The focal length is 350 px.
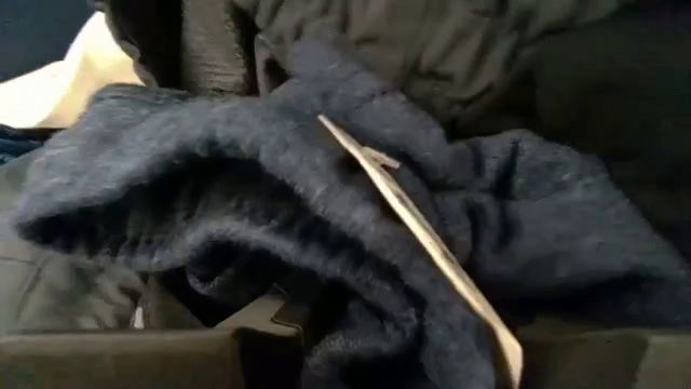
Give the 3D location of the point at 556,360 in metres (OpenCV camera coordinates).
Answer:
(0.030, 0.023, 0.049)

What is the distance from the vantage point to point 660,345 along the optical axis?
1.36 inches

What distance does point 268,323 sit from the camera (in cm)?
6.0

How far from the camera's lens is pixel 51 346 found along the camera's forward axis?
3.5cm

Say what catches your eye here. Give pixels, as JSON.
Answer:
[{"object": "pale tag", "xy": [420, 238]}, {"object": "dark blue fleecy garment", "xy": [323, 195]}]

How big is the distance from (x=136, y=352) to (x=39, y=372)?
0.011 m

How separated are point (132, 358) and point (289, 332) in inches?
0.99

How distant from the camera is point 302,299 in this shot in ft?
0.225

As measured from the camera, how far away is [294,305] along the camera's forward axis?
0.217 ft

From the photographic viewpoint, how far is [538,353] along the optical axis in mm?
53

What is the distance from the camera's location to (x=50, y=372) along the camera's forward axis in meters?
0.036

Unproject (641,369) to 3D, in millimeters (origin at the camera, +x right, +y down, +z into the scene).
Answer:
(31, 18, 36)

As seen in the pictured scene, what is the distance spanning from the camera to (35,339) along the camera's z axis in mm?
36
